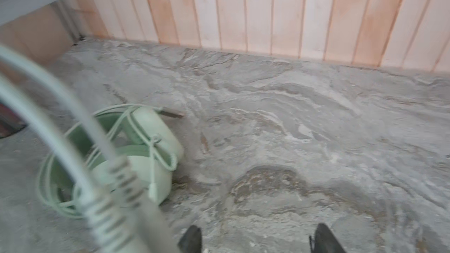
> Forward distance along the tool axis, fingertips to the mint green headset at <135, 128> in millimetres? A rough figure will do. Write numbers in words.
Two hundred ten millimetres
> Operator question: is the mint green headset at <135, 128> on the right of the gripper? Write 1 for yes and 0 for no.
0
